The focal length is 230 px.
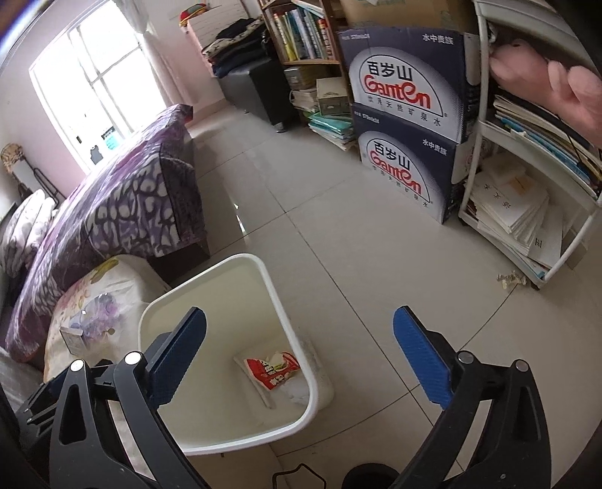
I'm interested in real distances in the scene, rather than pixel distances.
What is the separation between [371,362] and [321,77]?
1.042 m

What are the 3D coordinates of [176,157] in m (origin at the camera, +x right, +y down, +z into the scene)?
(-0.364, -0.259, 0.569)

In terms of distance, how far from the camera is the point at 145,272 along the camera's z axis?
1.509 ft

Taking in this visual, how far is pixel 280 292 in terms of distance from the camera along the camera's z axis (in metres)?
0.554

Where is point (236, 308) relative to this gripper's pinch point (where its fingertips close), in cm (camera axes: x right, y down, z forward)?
(-10.3, 6.1, 21.4)

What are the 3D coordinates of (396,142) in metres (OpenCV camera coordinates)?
(0.243, -0.263, 0.515)

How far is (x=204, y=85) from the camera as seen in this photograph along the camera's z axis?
1764 mm

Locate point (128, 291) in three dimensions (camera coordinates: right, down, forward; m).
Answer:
(-0.333, 0.088, 0.351)

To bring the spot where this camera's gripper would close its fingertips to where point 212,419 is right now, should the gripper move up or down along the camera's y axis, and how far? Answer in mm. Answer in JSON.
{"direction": "down", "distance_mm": 242}

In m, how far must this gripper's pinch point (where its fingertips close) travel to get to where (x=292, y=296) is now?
0.420

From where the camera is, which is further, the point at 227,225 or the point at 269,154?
the point at 269,154

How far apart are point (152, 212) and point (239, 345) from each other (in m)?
0.352

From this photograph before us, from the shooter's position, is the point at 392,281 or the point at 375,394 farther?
the point at 392,281

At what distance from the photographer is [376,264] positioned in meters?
0.528

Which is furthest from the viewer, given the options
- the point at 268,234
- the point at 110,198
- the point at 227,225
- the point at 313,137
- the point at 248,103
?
the point at 248,103

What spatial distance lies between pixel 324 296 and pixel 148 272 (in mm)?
430

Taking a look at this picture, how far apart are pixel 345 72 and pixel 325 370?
0.758 metres

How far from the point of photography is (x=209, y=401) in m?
0.306

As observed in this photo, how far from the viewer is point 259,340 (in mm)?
433

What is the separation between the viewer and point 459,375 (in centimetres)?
5.5

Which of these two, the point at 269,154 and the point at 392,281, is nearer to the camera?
the point at 392,281

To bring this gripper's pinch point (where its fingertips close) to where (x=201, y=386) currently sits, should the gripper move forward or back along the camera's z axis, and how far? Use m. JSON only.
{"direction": "forward", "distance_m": 0.187}

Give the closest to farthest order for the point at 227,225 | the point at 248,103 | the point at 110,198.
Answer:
the point at 110,198 → the point at 227,225 → the point at 248,103

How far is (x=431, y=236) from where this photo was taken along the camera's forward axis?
523 mm

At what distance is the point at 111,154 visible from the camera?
3.657 ft

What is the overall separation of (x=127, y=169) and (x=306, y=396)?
71.7 cm

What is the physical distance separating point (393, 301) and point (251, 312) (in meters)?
0.297
